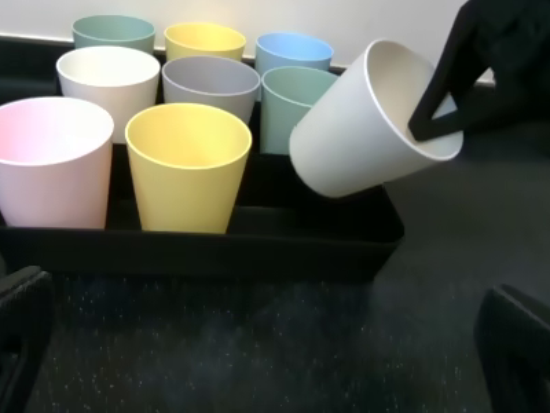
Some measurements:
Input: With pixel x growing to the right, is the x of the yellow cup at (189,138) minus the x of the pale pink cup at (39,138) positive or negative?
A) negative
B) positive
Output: B
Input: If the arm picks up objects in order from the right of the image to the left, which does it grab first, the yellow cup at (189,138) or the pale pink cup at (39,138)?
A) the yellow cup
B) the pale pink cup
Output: A
